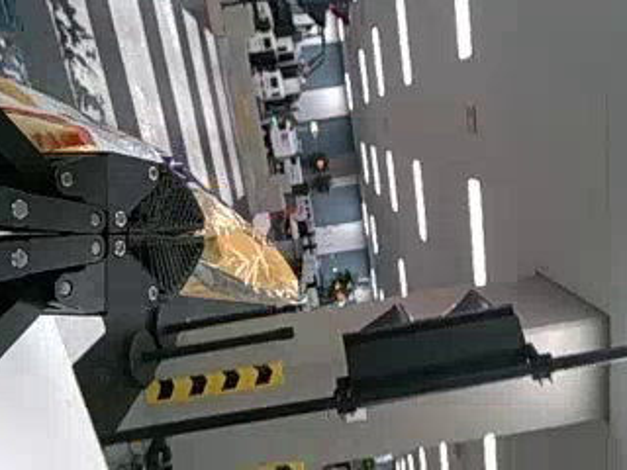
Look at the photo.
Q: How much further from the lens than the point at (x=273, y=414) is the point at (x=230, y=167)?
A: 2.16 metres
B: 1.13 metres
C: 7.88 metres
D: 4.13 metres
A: D
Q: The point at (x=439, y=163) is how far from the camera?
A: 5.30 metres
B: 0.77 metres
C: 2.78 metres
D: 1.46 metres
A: A
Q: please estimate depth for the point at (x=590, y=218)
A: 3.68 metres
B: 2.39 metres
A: B
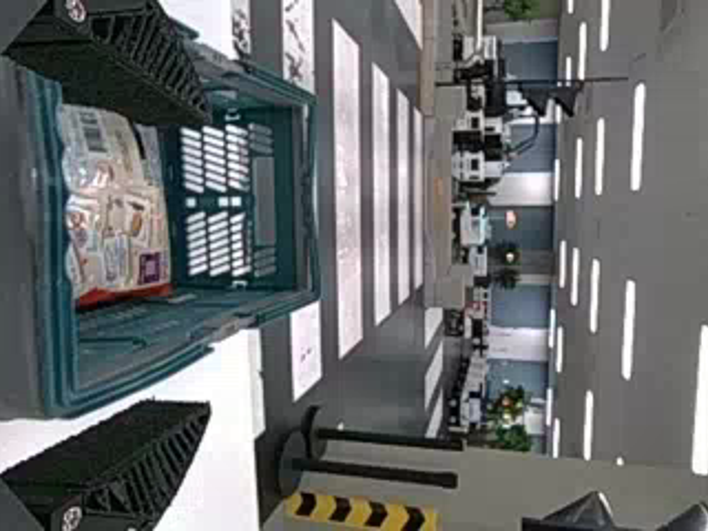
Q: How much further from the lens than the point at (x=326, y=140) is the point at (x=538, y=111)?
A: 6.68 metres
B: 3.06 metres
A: B
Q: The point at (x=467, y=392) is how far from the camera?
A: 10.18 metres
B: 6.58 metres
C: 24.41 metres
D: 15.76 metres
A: A
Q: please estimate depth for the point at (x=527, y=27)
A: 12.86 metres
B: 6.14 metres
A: A
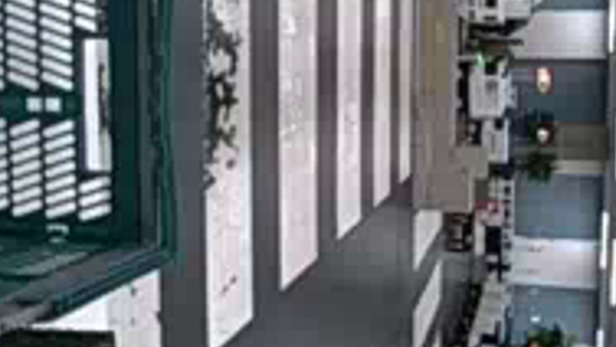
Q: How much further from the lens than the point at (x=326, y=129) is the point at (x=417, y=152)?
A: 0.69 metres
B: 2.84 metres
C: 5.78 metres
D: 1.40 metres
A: B
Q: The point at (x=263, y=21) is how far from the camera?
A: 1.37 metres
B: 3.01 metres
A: B
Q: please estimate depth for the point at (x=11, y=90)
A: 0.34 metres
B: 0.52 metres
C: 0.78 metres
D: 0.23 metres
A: B
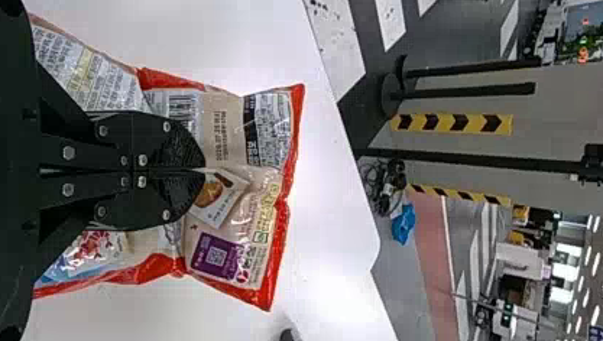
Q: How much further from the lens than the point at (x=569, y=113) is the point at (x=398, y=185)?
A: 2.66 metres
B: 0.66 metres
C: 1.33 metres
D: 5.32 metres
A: B
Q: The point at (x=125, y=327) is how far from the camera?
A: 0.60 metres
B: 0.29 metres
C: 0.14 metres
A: B
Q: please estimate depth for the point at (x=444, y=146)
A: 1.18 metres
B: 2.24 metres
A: B
